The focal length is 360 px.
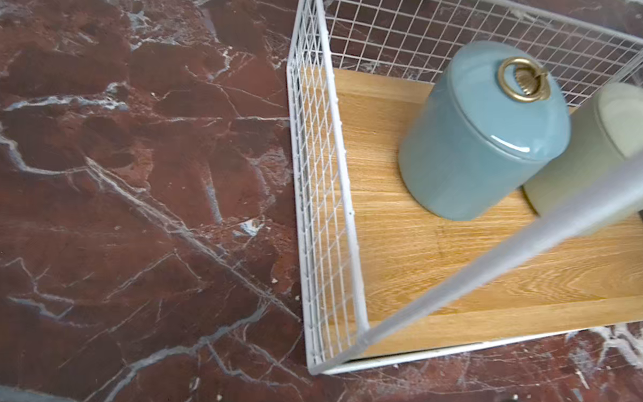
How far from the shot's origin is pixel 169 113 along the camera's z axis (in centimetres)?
23.6

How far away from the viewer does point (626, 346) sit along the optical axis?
236 mm

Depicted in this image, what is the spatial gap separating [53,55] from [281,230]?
0.165 metres

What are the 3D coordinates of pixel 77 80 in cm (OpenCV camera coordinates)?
(-14.0, -6.5, 23.2)

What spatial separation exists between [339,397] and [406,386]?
0.039 metres

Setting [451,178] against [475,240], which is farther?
[475,240]

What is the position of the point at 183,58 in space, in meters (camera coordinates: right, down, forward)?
(-0.090, -0.089, 0.257)

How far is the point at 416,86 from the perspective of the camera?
0.925 ft

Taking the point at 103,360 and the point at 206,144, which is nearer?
the point at 103,360

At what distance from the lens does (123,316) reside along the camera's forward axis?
0.181 metres

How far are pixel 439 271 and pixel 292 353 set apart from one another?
0.098 m

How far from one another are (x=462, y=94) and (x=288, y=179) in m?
0.115

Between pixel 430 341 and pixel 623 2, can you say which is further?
pixel 623 2

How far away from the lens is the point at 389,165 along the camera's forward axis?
243 millimetres

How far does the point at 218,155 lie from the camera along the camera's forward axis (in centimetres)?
23.1

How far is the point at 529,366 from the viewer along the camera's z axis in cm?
21.3

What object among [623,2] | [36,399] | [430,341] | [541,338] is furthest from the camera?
[623,2]

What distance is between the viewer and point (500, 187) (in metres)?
0.190

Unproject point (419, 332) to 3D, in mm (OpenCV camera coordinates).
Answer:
(56, 70, 197)

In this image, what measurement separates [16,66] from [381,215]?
222 mm

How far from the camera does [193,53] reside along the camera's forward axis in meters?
0.261

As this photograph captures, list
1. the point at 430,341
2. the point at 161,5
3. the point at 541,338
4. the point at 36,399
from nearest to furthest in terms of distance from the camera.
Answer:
the point at 36,399 → the point at 430,341 → the point at 541,338 → the point at 161,5

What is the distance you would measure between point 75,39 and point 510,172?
0.877 ft
